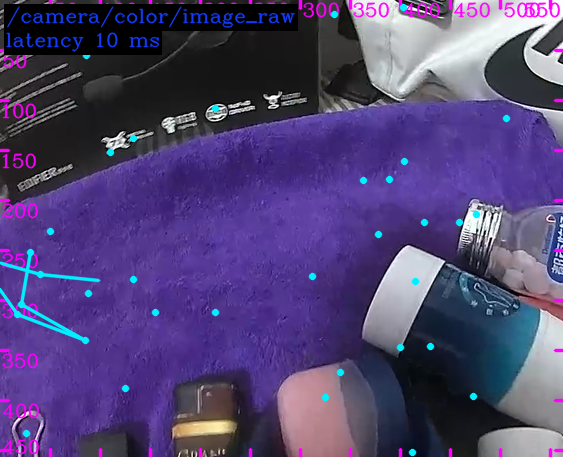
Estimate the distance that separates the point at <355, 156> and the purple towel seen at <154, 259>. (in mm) approx. 103 millimeters
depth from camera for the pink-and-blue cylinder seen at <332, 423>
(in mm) approx. 100 millimeters
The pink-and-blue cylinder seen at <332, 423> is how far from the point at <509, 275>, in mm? approx. 81 millimeters
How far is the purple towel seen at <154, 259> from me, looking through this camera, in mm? approx. 173 millimeters
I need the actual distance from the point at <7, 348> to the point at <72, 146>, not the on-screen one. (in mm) approx. 122 millimeters
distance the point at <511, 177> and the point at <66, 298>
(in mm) approx. 223 millimeters
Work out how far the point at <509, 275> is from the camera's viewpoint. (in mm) approx. 125 millimeters
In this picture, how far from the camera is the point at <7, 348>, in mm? approx. 150 millimeters
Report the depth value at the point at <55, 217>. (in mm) approx. 170 millimeters
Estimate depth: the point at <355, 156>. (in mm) approx. 189 millimeters
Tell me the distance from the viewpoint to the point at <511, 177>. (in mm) approx. 185 millimeters
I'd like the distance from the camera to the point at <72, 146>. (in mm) approx. 219 millimeters
